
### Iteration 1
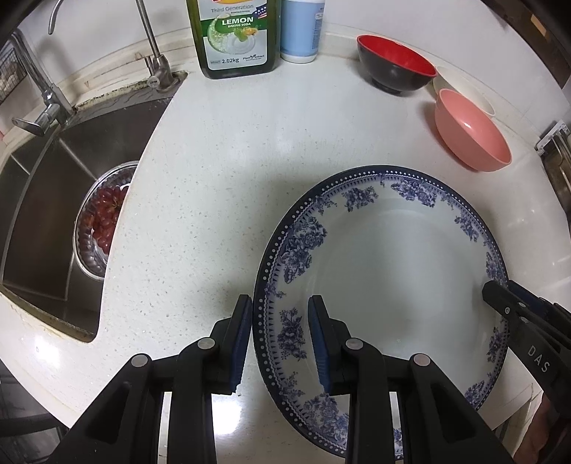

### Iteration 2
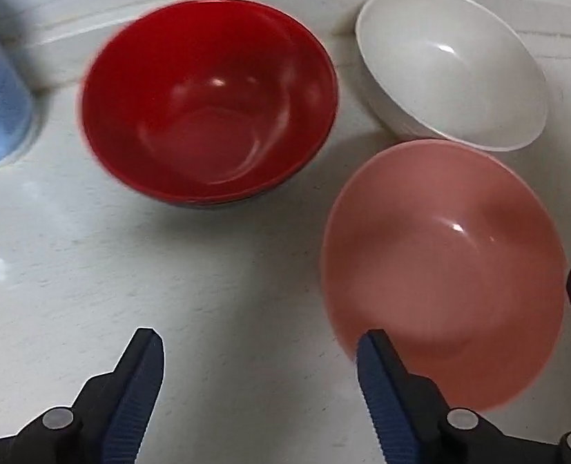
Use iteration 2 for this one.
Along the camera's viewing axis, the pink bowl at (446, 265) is 21.6 cm out.
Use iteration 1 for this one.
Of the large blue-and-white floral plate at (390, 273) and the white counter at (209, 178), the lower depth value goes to the large blue-and-white floral plate.
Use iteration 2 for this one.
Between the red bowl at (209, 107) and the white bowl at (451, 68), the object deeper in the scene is the white bowl.
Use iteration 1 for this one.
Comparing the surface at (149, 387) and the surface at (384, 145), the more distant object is the surface at (384, 145).
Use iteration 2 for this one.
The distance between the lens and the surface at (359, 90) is 26.5 cm.
